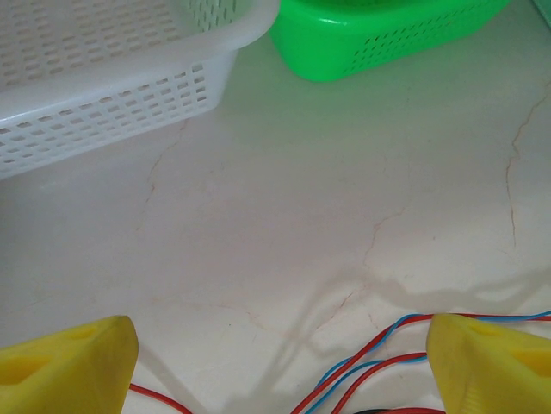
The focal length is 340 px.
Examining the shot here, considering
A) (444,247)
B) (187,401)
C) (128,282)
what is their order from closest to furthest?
(187,401), (128,282), (444,247)

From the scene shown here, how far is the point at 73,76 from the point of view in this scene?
14.7 cm

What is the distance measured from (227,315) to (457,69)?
0.281 meters

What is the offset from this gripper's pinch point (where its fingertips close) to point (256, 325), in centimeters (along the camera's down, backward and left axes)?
(4.1, -12.3, 1.4)

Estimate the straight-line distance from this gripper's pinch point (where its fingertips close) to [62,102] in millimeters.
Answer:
133

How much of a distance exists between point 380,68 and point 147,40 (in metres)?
0.198

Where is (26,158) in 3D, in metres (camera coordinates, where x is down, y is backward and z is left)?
(-0.030, -0.209, 0.156)

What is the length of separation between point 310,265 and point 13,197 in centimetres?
21.3

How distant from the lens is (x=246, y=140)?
260 mm

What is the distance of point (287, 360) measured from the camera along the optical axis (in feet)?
0.692

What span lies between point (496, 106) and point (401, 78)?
0.274ft

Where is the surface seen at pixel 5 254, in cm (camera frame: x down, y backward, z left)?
(3.2, -22.1, 17.9)

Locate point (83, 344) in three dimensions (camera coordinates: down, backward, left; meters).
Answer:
(0.031, -0.075, 0.043)

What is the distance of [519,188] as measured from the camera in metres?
0.260

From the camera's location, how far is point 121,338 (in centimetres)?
8.8

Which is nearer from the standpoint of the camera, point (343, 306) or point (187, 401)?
point (187, 401)

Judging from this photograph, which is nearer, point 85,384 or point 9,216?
point 85,384

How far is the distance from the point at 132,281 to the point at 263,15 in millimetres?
176

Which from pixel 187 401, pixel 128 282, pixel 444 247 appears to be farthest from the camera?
pixel 444 247

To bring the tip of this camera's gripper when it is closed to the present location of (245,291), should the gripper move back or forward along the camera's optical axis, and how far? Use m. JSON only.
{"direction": "forward", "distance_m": 0.129}

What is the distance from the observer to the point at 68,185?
240 mm

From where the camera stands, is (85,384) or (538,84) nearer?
(85,384)

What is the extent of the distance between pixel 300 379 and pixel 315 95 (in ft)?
0.690

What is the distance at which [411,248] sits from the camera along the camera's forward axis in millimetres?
239

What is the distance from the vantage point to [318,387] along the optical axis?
20.6 cm

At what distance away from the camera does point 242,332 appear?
0.215m

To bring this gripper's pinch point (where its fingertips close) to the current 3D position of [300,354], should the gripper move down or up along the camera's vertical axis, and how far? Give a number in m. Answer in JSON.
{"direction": "down", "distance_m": 0.058}
